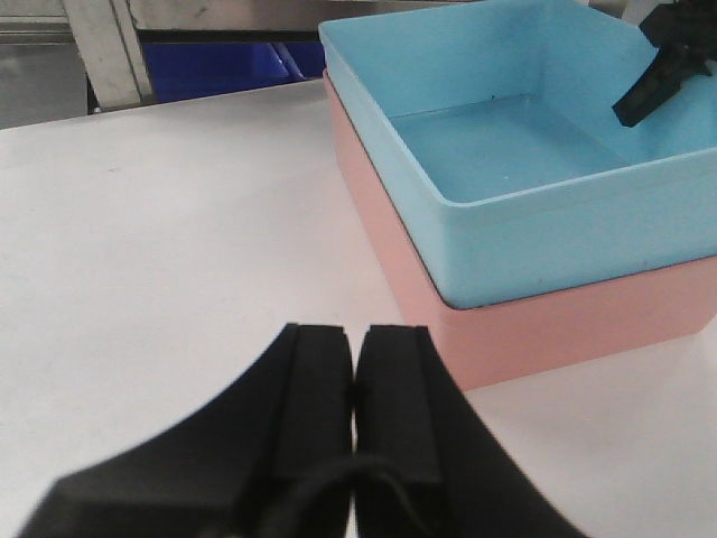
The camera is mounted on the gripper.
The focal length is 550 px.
range to pixel (52,226): 473 millimetres
which nearer pixel (477,66) or pixel (406,173): pixel (406,173)
direct distance pixel (31,161)–pixel (197,119): 163 millimetres
larger camera distance pixel (292,276) or pixel (378,402): pixel (292,276)
sensor-to-pixel (31,161) distance: 534 millimetres
depth reading for pixel (197,119): 589 millimetres
pixel (477,66) to pixel (406,173) dist: 305 millimetres
measured distance pixel (378,402) to pixel (52,226): 462 millimetres
